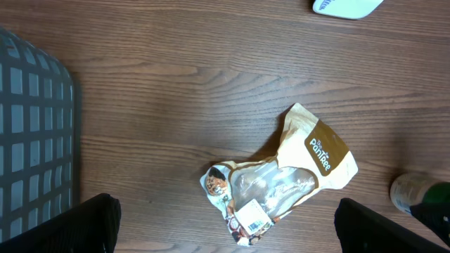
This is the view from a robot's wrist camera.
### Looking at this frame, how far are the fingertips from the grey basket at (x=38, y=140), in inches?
9.6

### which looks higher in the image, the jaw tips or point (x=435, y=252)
the jaw tips

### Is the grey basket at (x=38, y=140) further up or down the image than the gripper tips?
up

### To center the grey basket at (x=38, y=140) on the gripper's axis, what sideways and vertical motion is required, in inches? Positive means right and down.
[-7.7, 1.7]

